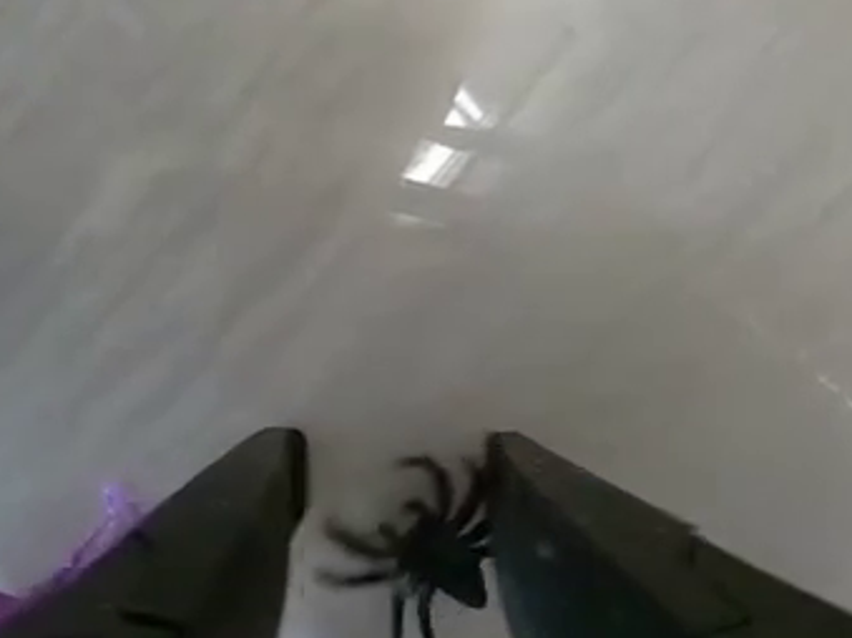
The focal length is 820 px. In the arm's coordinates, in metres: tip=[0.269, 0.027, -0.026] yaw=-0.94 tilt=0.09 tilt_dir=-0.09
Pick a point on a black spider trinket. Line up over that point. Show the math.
Black spider trinket: at (418, 556)
Spot straight below the gripper: (386, 466)
Offset right in the image ≈ 0.001 m
Offset up in the image ≈ -0.002 m
Image right, in the arm's axes = (cos(yaw), sin(yaw)) = (cos(-0.94), sin(-0.94)) = (0.590, -0.808)
Image up, in the arm's axes = (-sin(yaw), cos(yaw)) = (0.808, 0.590)
Move = offset right × image right + offset up × image up = 0.001 × (0.590, -0.808) + (-0.002) × (0.808, 0.590) = (-0.001, -0.002) m
Target = tip + move = (0.269, 0.027) + (-0.001, -0.002) = (0.268, 0.025) m
Length of the move = √((-0.001)² + (-0.002)²) = 0.002 m
Lined up already (within 0.02 m)? 0.002 < 0.02, so yes
